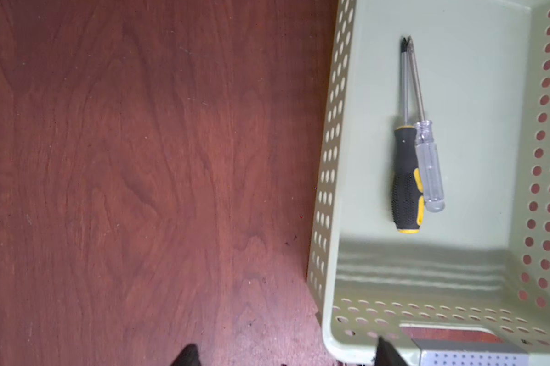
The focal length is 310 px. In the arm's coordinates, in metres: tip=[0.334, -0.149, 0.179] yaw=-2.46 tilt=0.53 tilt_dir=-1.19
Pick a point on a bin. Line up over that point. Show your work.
Bin: at (476, 85)
Spot straight below the gripper: (258, 244)
Gap right in the picture ≈ 0.204 m
Gap up in the picture ≈ 0.133 m
Picture right, in the arm's axes = (cos(yaw), sin(yaw)) = (cos(-2.46), sin(-2.46)) = (-0.777, -0.630)
Picture up, in the arm's axes = (-sin(yaw), cos(yaw)) = (0.630, -0.777)
Move = gap right · picture right + gap up · picture up = 0.204 · (-0.777, -0.630) + 0.133 · (0.630, -0.777) = (-0.075, -0.232) m
Goal = tip + move = (0.334, -0.149) + (-0.075, -0.232) = (0.259, -0.381) m
Distance to move = √((-0.075)² + (-0.232)²) = 0.244 m
Lined up already (within 0.02 m)? 0.244 ≥ 0.02, so no
